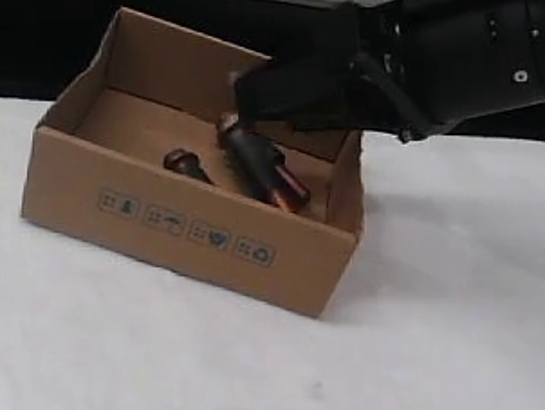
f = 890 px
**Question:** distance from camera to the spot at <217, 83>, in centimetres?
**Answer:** 50.8 cm

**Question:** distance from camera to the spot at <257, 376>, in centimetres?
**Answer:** 37.2 cm

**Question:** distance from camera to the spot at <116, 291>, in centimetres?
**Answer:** 38.6 cm

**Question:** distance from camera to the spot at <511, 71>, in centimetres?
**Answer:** 37.7 cm

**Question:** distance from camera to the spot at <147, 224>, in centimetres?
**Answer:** 39.5 cm

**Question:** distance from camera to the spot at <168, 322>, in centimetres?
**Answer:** 38.2 cm

